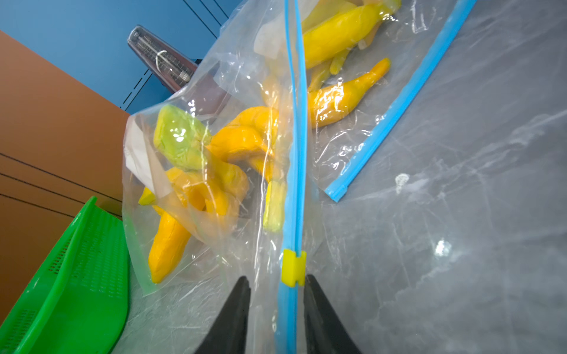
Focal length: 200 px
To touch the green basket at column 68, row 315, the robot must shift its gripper nine inches left, six inches down and three inches forward.
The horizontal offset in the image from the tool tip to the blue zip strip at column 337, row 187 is two inches right.
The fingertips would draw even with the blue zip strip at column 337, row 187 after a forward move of three inches.
